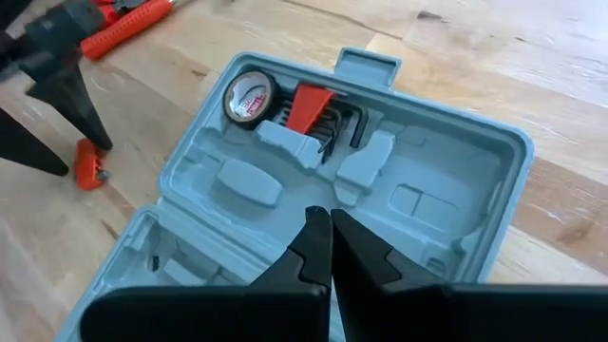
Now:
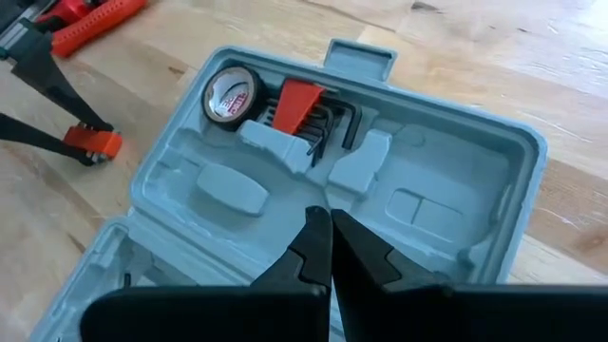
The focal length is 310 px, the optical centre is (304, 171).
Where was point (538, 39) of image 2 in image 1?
[534, 48]
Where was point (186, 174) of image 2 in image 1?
[208, 168]
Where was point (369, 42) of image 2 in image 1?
[376, 50]
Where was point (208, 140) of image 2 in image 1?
[228, 137]
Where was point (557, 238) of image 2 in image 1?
[543, 231]
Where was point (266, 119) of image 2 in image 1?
[281, 119]
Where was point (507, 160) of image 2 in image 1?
[499, 159]
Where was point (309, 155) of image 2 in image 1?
[319, 153]
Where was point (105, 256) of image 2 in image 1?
[137, 241]
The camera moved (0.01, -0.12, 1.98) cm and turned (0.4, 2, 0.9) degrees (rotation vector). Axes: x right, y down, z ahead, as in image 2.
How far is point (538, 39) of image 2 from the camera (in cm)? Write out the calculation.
In image 1: (534, 48)
Lens distortion: small
Without the rotation = (534, 48) rotated by (-0.4, -2, -0.9) degrees = (515, 50)
Shift in x = 515 − 538 = -23 px
Pixels from centre = 515 − 304 = 211 px
Depth = (focal length × move right − pixels from centre × move ahead) / shift = (310 × 0.01 − 211 × 1.98) / (-23) = (3.1 − 417.78) / (-23) = -414.68 / (-23) = 18.0 cm
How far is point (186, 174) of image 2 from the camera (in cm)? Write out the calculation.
In image 1: (208, 168)
Lens distortion: small
Without the rotation = (208, 168) rotated by (-0.4, -2, -0.9) degrees = (196, 172)
Shift in x = 196 − 186 = 10 px
Pixels from centre = 196 − 304 = -108 px
Depth = (focal length × move right − pixels from centre × move ahead) / shift = (310 × 0.01 − (-108) × 1.98) / 10 = (3.1 − (-213.84)) / 10 = 216.94 / 10 = 21.7 cm
